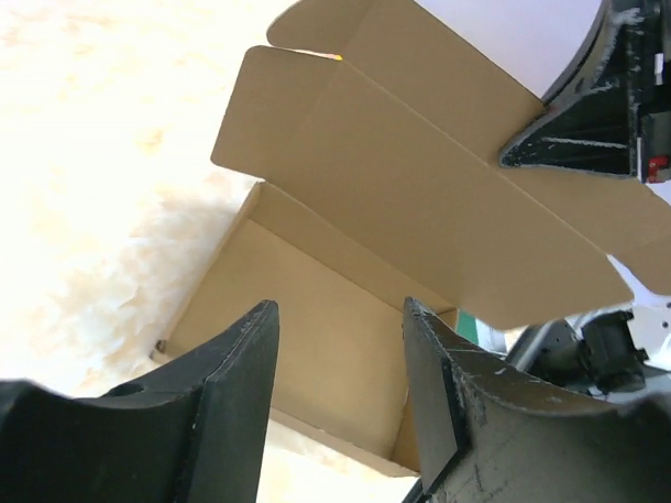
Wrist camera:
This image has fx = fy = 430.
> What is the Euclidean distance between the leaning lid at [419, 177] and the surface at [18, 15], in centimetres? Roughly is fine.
About 45 cm
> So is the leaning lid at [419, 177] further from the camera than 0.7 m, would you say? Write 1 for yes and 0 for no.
0
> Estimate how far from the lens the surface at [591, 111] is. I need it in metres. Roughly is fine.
About 0.23 m
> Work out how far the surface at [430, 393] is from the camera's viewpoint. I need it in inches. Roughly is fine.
About 4 in
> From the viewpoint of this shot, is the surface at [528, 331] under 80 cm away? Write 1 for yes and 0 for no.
1
